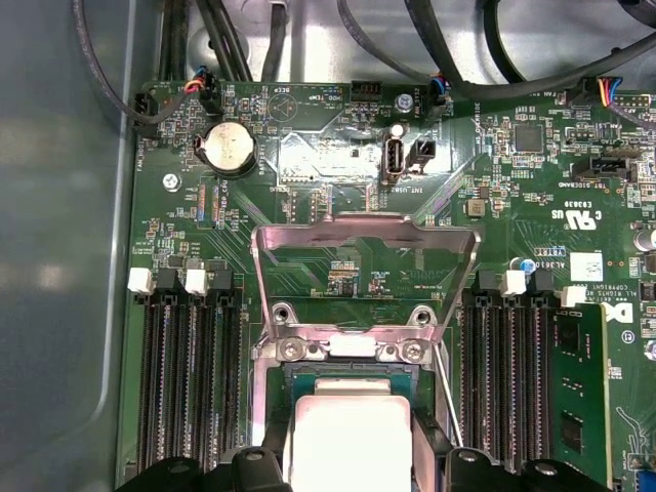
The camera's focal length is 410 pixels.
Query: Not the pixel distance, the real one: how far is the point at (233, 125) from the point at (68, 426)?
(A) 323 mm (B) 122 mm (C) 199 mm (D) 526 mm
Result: (B)
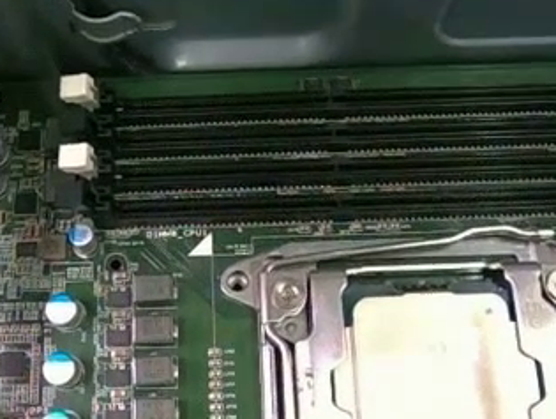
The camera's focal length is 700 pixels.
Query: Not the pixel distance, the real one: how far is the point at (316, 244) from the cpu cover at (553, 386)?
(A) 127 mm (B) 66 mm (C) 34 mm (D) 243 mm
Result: (B)
